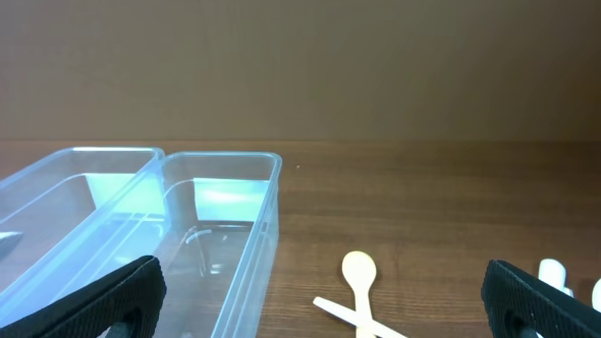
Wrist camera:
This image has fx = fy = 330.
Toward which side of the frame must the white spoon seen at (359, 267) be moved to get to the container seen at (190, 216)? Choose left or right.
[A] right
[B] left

B

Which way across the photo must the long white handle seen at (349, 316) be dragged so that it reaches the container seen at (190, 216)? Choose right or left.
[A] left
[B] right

A

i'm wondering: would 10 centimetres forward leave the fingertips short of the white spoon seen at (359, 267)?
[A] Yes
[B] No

A

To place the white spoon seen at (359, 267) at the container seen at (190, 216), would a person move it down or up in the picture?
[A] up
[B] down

A

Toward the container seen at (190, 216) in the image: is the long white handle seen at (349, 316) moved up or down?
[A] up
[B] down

A

